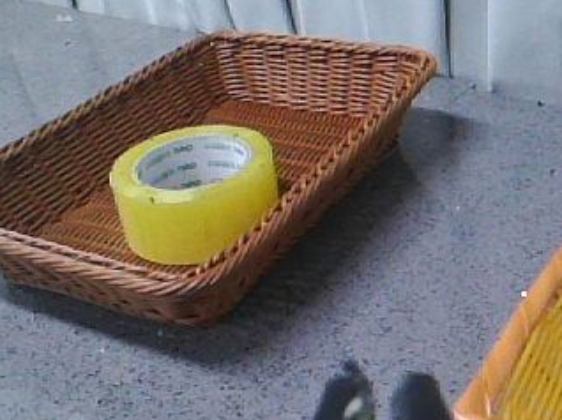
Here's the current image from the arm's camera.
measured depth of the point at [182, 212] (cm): 56.2
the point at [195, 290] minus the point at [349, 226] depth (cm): -12.4
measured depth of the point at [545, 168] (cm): 64.4
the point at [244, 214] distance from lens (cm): 57.5
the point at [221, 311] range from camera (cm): 54.1
